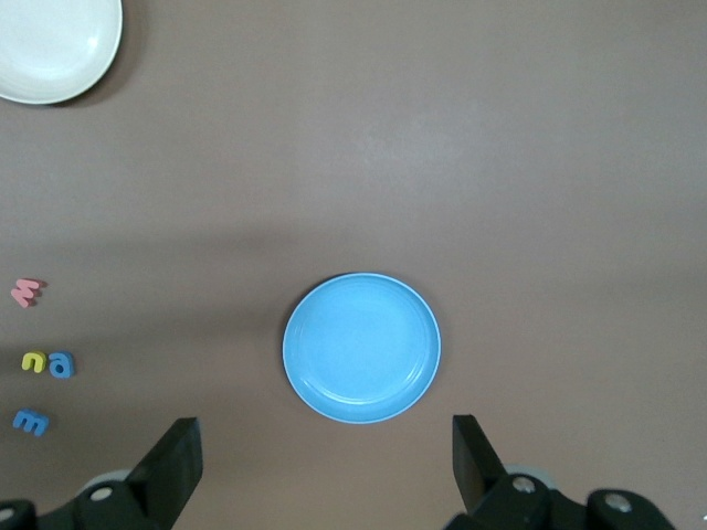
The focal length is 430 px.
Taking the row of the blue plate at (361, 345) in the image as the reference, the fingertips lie below it.
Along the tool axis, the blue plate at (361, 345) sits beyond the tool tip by 37.7cm.
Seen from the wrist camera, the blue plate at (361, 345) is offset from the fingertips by 2.2cm right.
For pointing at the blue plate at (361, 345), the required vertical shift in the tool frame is down.
